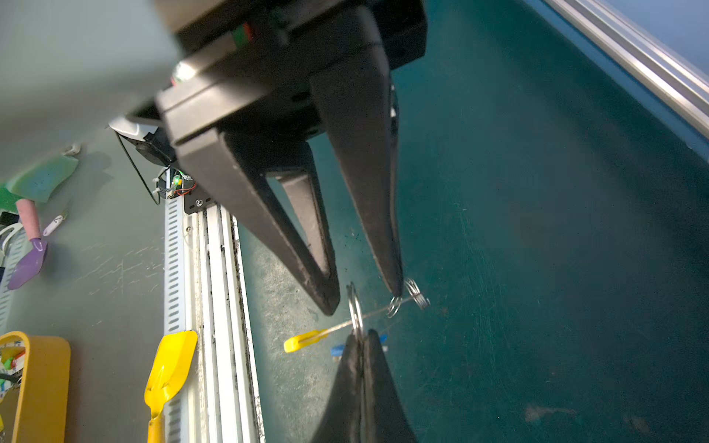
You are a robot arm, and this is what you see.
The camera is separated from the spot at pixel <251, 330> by 38.5 centimeters.
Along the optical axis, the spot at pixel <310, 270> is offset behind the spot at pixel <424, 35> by 2.0 centimeters.
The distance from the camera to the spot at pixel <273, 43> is 6.6 centimeters.
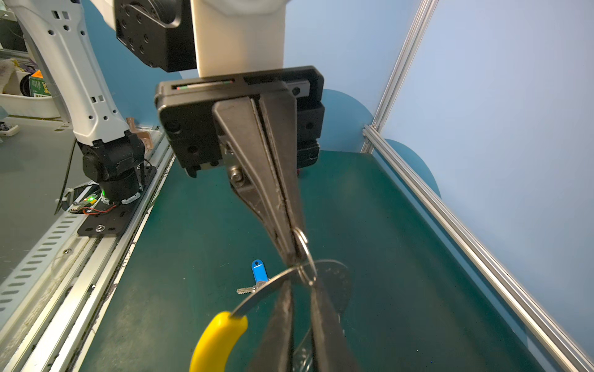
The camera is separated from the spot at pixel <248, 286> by 37.0 centimeters.
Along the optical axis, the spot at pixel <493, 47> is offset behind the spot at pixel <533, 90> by 6.5 centimeters.
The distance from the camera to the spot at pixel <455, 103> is 55.9 centimeters.
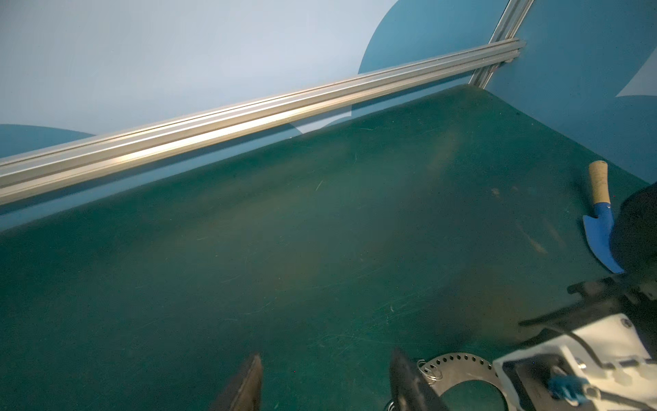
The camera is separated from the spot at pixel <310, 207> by 34.3 centimeters.
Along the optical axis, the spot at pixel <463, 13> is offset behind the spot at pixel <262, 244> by 15.5 centimeters.
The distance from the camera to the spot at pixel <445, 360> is 24.2 centimeters.
